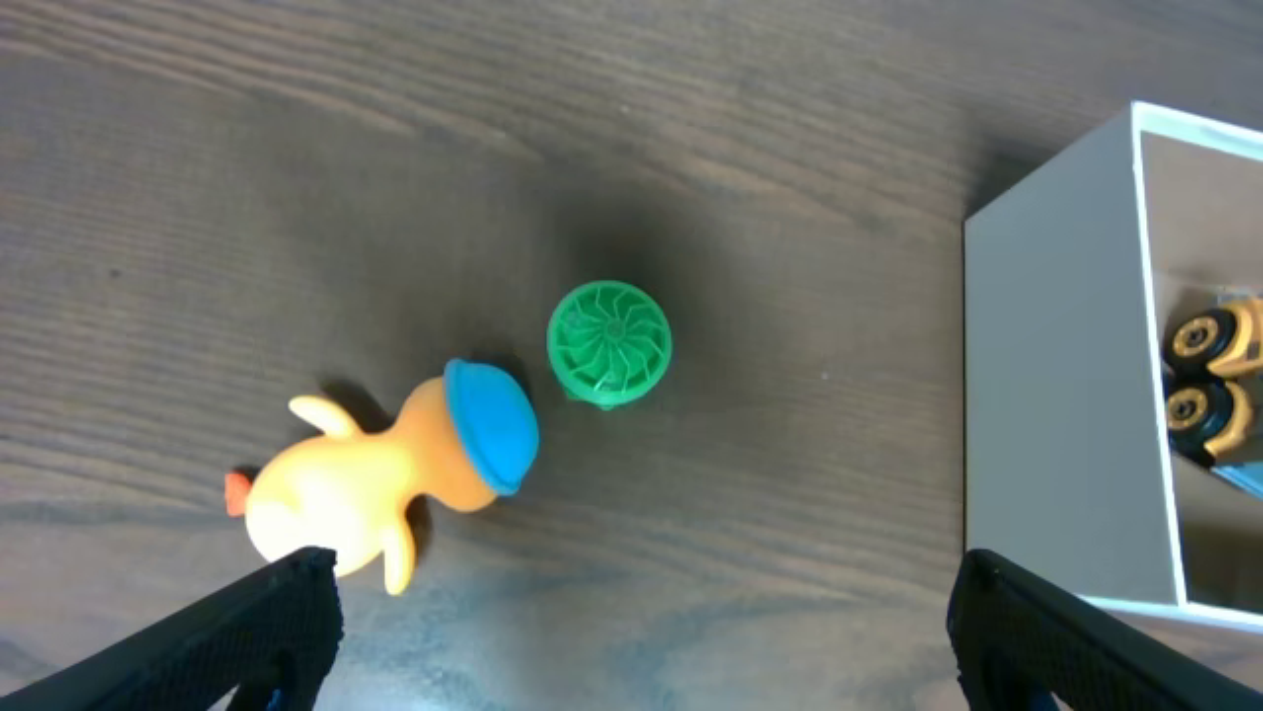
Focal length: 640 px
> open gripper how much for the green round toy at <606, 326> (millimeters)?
52 mm
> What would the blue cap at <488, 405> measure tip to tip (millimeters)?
48 mm
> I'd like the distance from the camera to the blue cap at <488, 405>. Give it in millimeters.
230 mm
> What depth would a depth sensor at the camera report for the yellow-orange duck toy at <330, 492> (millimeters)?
213 mm
